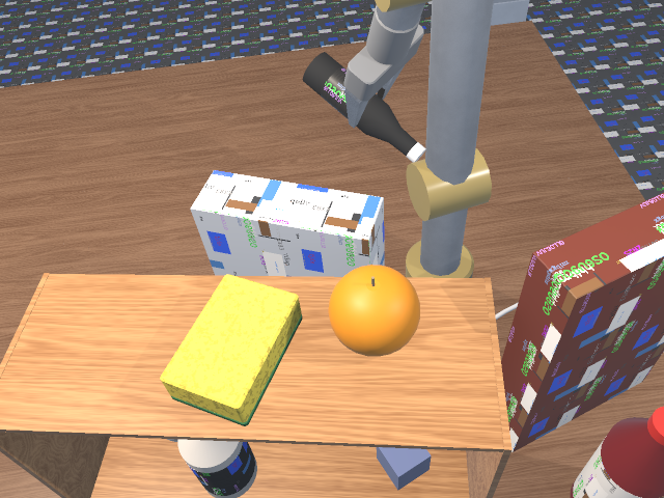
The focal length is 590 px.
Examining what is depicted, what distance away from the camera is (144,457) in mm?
713

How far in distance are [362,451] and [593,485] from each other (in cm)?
25.0

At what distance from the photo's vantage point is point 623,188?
0.942 m

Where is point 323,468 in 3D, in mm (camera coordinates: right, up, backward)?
(-10, -255, -688)

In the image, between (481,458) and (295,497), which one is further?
(295,497)

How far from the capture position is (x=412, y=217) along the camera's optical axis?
0.936 meters

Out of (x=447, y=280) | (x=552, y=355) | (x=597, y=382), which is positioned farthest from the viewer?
(x=597, y=382)

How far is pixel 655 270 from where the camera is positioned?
483 millimetres

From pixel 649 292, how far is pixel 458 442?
21.8cm

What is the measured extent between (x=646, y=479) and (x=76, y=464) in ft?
1.881

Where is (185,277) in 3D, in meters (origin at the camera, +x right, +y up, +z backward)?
(-0.145, -0.028, -0.585)

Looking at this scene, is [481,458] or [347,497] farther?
[347,497]

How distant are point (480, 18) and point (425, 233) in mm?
301

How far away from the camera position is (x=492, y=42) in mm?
1234

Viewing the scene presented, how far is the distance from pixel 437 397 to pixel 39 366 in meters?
0.352

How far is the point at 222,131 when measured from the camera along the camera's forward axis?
1112 millimetres

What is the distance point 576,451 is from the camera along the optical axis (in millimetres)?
684

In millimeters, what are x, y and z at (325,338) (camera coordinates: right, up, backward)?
(-6, -80, -528)

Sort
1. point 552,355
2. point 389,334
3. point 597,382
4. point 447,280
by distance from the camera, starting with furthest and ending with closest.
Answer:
1. point 597,382
2. point 447,280
3. point 552,355
4. point 389,334

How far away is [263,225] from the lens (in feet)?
1.902

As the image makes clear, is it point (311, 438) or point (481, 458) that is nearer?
point (311, 438)

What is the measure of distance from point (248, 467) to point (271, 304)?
243 mm

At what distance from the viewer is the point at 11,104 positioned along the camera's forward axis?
1.222 metres
